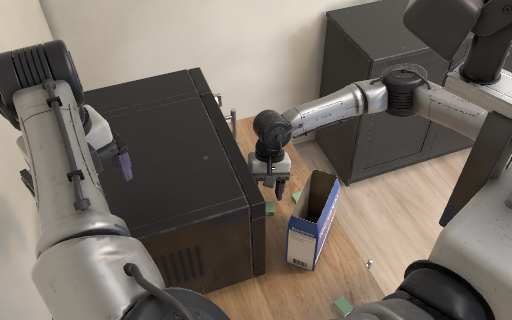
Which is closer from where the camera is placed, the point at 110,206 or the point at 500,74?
the point at 500,74

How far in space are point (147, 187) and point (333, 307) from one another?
465 mm

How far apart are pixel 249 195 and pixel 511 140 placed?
1.432ft

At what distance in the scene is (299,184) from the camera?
1215 mm

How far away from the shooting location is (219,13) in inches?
75.39

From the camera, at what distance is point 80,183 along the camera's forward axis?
1.203ft

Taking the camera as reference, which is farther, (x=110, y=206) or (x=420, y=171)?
(x=420, y=171)

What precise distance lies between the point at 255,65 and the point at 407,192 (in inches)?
39.93

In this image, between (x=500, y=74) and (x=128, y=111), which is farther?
(x=128, y=111)

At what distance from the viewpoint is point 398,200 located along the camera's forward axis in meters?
2.330

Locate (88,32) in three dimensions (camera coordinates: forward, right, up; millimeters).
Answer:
(1776, -648, 493)

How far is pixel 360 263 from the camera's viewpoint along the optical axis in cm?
104.7

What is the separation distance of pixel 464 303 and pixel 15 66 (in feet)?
1.884

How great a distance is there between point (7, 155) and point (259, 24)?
146.1 centimetres

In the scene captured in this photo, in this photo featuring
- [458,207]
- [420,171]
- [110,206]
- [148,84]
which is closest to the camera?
[458,207]

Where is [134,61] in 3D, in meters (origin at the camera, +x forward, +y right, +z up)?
(1.929, -0.510, 0.414)

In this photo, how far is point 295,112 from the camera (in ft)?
3.391

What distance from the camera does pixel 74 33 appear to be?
1.760 m

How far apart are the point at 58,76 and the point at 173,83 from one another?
0.633 meters

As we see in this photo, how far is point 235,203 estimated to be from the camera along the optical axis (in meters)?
0.830

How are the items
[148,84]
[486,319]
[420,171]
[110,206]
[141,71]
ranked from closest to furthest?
[486,319]
[110,206]
[148,84]
[141,71]
[420,171]

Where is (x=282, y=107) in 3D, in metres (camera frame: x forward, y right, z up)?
(2.411, 0.139, 0.276)

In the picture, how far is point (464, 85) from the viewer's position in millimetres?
577
